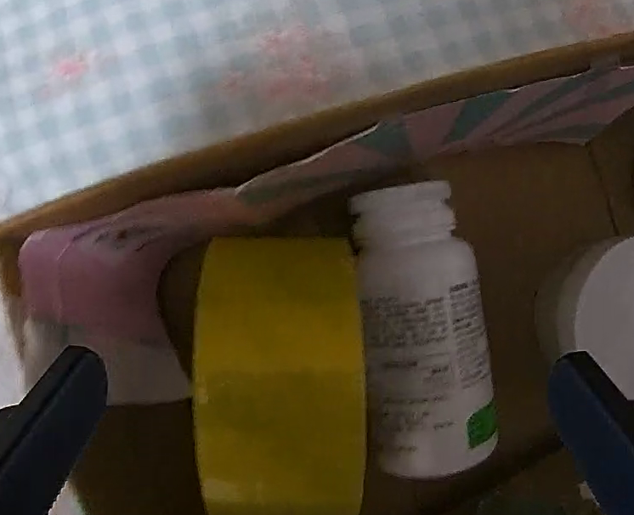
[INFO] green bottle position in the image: Green bottle not found.
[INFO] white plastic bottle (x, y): column 427, row 340
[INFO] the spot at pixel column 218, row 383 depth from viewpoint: 0.113 metres.
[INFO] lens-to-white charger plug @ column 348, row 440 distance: No white charger plug visible.
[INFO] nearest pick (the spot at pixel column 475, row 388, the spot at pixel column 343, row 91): The spot at pixel column 475, row 388.
